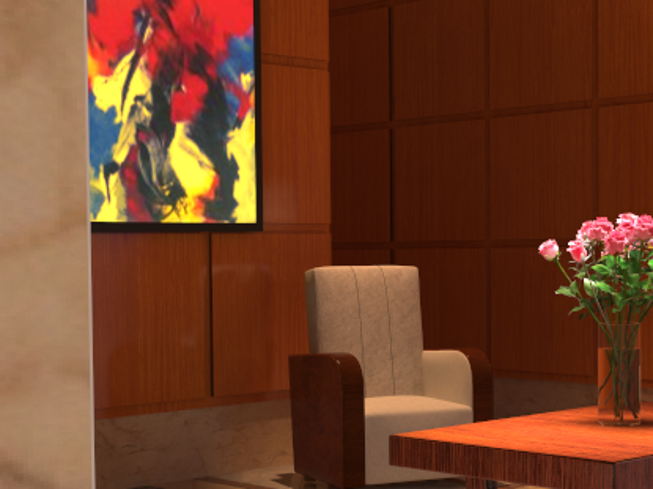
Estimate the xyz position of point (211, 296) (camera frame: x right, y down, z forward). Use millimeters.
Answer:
(-531, 241, 6419)

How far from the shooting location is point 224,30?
636 centimetres

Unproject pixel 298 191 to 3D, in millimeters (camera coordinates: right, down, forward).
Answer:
(-138, -257, 6756)

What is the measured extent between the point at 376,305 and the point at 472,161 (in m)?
2.66

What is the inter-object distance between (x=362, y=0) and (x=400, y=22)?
0.39 meters

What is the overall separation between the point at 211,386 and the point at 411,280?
3.42 feet

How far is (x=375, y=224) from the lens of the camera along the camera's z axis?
9384mm

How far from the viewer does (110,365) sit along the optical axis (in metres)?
5.98

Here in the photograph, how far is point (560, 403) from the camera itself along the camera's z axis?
835cm

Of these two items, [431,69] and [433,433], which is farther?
[431,69]

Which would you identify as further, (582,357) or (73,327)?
(582,357)

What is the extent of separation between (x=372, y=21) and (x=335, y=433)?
14.0 feet

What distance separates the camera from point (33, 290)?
28 centimetres

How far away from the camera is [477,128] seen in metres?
8.75

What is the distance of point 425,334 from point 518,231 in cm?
100

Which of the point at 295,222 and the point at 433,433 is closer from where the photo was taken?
the point at 433,433

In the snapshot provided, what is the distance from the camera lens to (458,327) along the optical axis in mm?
8859

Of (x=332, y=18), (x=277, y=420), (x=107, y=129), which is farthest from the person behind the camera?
(x=332, y=18)

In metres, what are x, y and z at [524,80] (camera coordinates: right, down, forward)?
(1.19, -0.98, 8.49)

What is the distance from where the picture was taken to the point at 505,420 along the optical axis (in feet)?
13.3

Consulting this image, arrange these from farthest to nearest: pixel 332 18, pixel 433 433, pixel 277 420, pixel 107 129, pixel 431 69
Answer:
pixel 332 18 > pixel 431 69 > pixel 277 420 > pixel 107 129 > pixel 433 433

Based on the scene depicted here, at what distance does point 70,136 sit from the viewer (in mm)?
284

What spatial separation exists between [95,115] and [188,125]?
49 centimetres
